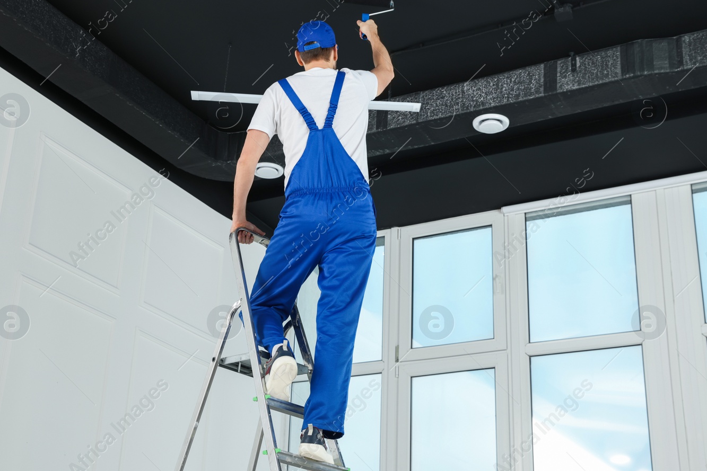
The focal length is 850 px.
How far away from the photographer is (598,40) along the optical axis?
4.48 meters

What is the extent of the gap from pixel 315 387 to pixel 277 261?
406 millimetres

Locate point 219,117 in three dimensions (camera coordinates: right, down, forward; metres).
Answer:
(-0.83, -0.73, 5.20)

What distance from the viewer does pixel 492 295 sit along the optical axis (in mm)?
5610

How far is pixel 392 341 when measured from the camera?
580 centimetres

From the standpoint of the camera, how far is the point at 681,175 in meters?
5.19

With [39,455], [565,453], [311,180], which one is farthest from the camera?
[565,453]

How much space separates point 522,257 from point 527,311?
364mm

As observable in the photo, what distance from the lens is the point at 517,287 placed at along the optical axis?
18.1ft

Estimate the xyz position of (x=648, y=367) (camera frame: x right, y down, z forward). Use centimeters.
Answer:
(170, 76, 497)

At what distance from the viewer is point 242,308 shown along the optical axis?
101 inches

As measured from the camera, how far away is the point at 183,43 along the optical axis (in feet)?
14.9

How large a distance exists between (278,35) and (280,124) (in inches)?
73.0

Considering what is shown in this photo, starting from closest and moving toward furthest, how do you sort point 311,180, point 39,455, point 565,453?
point 311,180 → point 39,455 → point 565,453

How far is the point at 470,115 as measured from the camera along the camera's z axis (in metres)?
4.67

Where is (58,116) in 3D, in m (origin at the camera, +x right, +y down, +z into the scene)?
(-1.60, -0.65, 4.56)

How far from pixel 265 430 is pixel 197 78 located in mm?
2919

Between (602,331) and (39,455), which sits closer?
(39,455)

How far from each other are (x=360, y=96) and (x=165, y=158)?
103 inches

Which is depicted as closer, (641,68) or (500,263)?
(641,68)

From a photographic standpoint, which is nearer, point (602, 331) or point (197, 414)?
point (197, 414)

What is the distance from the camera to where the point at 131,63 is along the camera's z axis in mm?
4707

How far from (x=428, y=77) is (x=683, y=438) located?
245 cm
